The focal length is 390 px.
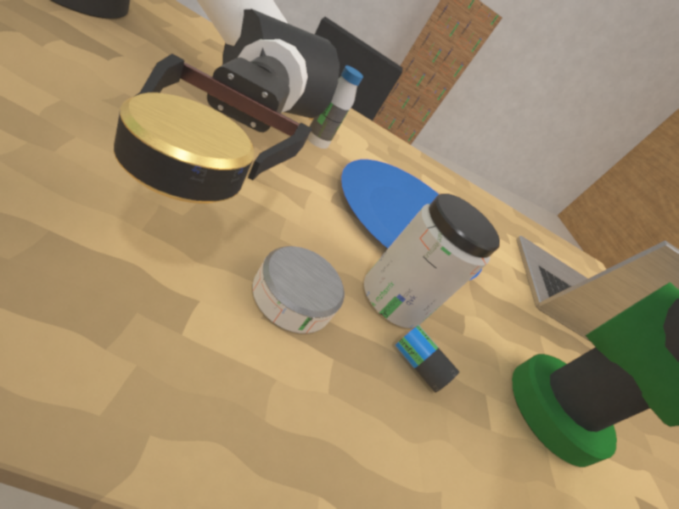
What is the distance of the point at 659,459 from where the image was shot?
526 mm

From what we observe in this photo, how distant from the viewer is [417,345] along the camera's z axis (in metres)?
0.395

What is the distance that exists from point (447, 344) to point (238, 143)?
1.092 ft

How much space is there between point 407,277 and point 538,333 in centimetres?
31.4

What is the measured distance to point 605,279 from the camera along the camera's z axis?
0.555m

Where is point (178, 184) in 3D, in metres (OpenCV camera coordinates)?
(-0.097, -0.042, 0.239)

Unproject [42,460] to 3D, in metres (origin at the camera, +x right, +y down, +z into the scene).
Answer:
(-0.165, 0.114, 0.218)

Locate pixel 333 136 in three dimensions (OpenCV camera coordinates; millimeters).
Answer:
(-10, -193, 641)

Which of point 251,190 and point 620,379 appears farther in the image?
point 251,190

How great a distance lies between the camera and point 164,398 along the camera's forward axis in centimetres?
27.1

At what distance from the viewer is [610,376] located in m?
0.398

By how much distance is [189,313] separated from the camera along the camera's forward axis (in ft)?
1.064

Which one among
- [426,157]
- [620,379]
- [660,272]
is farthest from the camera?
[426,157]

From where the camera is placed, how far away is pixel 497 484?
36.3 centimetres

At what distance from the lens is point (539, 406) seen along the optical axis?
0.427 metres

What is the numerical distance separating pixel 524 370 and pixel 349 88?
1.484 ft

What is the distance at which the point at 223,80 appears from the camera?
368 mm

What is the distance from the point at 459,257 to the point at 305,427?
202 millimetres

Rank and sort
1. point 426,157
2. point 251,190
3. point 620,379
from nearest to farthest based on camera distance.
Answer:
point 620,379
point 251,190
point 426,157

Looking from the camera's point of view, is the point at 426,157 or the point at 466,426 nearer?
the point at 466,426

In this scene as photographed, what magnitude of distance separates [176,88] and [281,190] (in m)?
0.216

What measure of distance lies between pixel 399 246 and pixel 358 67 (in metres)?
2.194
